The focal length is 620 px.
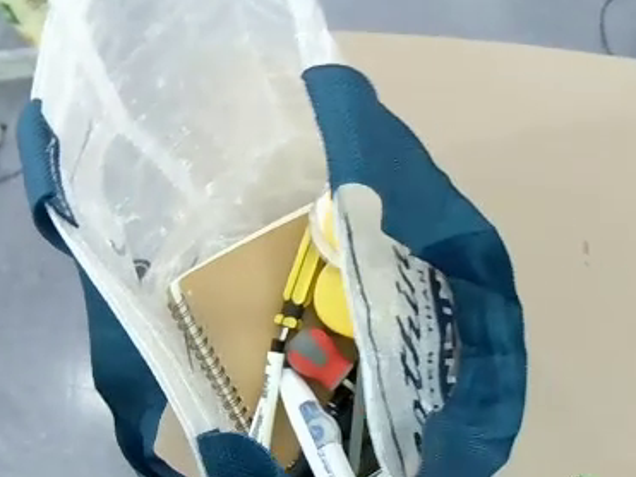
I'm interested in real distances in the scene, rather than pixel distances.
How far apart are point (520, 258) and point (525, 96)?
0.13m

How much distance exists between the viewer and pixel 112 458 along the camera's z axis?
1300mm

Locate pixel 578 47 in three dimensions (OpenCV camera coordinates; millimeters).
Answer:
(635, -495, 1418)

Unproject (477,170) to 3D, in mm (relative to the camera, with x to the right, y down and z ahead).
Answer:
(121, -53, 463)

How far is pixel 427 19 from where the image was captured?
148.1cm

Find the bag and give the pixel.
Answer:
[186,71]

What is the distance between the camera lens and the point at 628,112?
18.07 inches

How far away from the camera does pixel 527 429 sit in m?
0.42

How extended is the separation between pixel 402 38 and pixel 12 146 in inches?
54.05

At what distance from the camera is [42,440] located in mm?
1335

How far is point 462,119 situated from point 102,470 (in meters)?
1.19

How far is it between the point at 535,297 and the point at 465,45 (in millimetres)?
213

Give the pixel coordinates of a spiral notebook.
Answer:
(228, 323)

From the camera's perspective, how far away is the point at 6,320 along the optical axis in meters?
1.42

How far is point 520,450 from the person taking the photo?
1.363ft

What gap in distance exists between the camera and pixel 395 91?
485 mm
